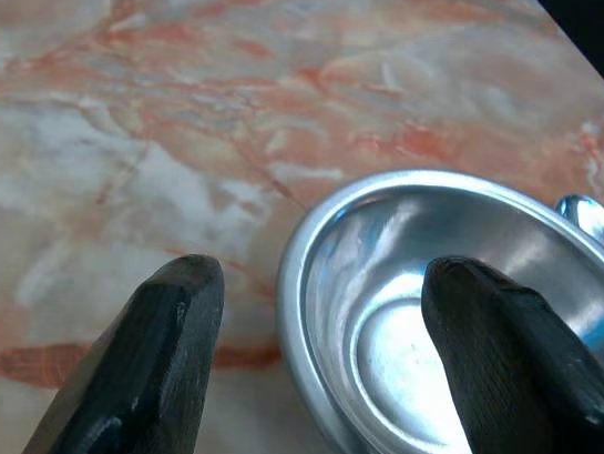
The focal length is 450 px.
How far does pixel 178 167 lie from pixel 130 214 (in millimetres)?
36

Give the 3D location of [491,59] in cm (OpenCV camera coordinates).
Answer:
(14.0, -12.4, 33.7)

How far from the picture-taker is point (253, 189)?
0.702ft

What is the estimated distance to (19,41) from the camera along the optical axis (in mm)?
268

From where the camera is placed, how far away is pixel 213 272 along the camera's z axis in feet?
0.316

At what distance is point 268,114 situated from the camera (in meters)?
0.254

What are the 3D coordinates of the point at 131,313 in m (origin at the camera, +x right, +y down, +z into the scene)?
(-0.027, 0.014, 0.070)

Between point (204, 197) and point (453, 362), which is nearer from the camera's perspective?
point (453, 362)

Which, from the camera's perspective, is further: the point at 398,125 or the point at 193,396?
the point at 398,125

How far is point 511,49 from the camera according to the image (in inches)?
13.91

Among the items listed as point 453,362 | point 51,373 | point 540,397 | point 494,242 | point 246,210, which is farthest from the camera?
point 246,210

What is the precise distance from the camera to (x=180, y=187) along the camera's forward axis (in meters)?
0.208

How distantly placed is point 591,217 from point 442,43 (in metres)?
0.194

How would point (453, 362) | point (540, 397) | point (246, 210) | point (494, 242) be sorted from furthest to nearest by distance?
point (246, 210) > point (494, 242) > point (453, 362) > point (540, 397)

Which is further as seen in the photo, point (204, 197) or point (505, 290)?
point (204, 197)

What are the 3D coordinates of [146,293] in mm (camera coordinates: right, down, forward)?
(-26, 11, 75)

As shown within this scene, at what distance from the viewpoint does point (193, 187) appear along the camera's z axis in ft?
0.687

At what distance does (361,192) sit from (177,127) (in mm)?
120

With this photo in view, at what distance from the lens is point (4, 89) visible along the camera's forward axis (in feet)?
0.776

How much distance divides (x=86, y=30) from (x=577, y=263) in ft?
0.986

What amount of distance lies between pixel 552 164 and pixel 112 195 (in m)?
0.239

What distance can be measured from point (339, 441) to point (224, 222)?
0.376 feet

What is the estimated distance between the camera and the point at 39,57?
260mm
